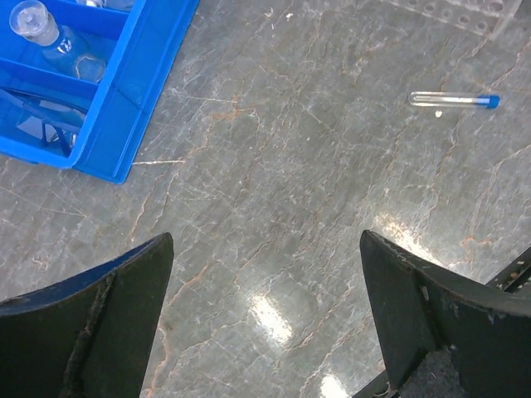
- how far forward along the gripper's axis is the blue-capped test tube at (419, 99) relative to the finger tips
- 21.8 cm.
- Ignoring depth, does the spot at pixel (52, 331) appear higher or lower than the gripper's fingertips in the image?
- Lower.
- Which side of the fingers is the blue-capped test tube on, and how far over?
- Right: 15.9 cm.
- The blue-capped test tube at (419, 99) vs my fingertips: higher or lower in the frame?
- Higher.
